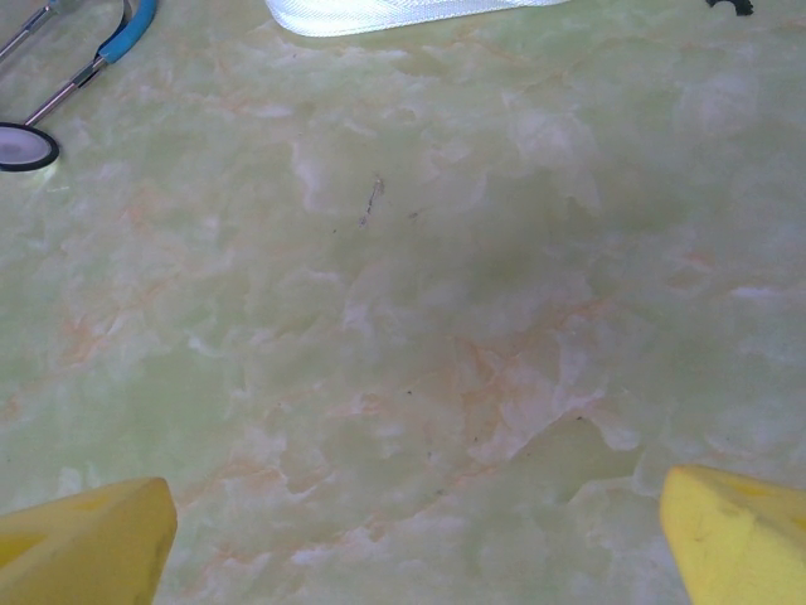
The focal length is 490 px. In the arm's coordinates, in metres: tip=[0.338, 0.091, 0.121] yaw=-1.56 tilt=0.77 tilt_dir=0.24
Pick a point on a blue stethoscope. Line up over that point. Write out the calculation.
Blue stethoscope: at (29, 150)
Spot straight below the gripper: (475, 477)
Gap right in the image ≈ -0.242 m
Gap up in the image ≈ 0.182 m
Image right, in the arm's axes = (cos(yaw), sin(yaw)) = (cos(-1.56), sin(-1.56)) = (0.011, -1.000)
Image up, in the arm's axes = (-sin(yaw), cos(yaw)) = (1.000, 0.011)
Move = gap right · image right + gap up · image up = -0.242 · (0.011, -1.000) + 0.182 · (1.000, 0.011) = (0.179, 0.244) m
Goal = tip + move = (0.338, 0.091) + (0.179, 0.244) = (0.517, 0.335) m
Distance to move = √(0.179² + 0.244²) = 0.303 m
Lined up already (within 0.02 m)? 0.303 ≥ 0.02, so no
